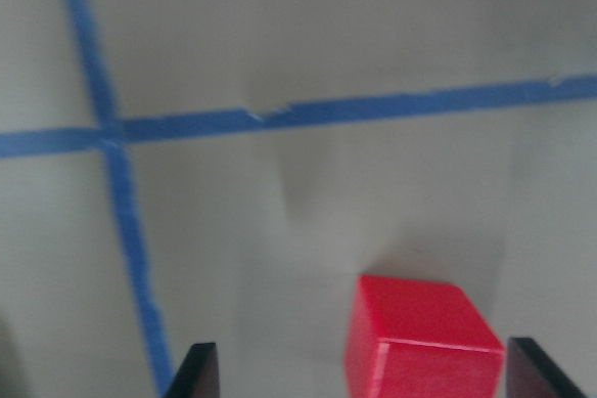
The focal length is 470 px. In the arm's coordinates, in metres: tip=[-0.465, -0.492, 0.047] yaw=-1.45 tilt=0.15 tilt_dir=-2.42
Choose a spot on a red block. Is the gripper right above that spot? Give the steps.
Red block: at (424, 362)
Spot straight below the gripper: (339, 280)
Error right in the image ≈ 0.027 m
Error up in the image ≈ -0.013 m
Image right, in the arm's axes = (cos(yaw), sin(yaw)) = (cos(-1.45), sin(-1.45)) = (0.121, -0.993)
Image up, in the arm's axes = (-sin(yaw), cos(yaw)) = (0.993, 0.121)
Move = error right × image right + error up × image up = 0.027 × (0.121, -0.993) + (-0.013) × (0.993, 0.121) = (-0.010, -0.028) m
Target = tip + move = (-0.465, -0.492) + (-0.010, -0.028) = (-0.475, -0.520) m
Length of the move = √((-0.010)² + (-0.028)²) = 0.030 m
Lined up (within 0.02 m)? 0.030 ≥ 0.02, so no
